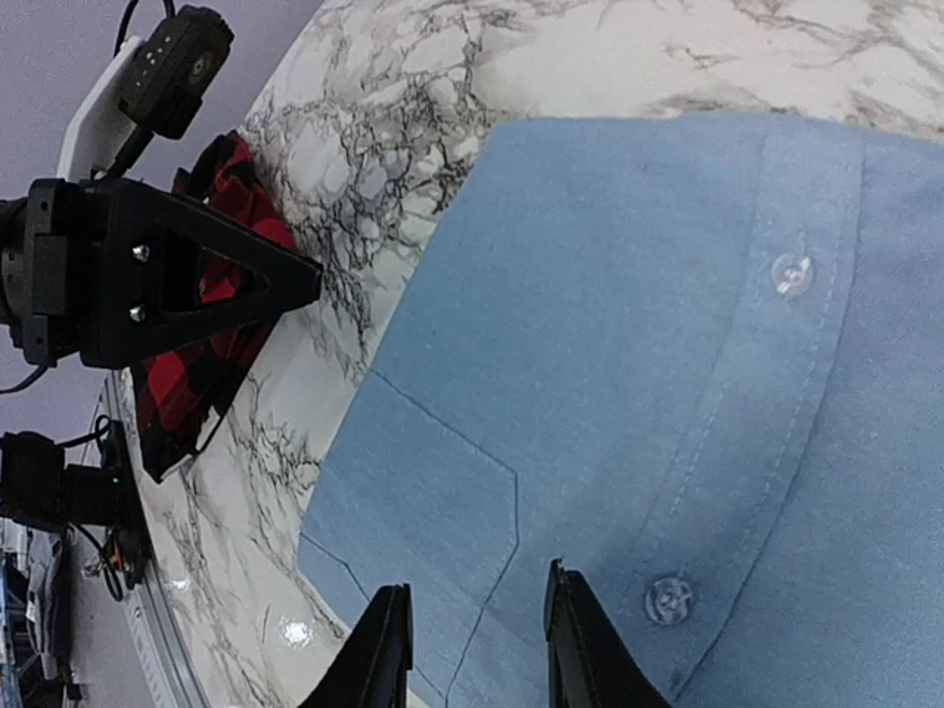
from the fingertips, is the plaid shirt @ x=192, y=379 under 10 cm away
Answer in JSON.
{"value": false}
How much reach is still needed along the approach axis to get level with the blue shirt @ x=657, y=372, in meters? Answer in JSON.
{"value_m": 0.059}
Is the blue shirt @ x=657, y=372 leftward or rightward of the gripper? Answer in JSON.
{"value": "right"}
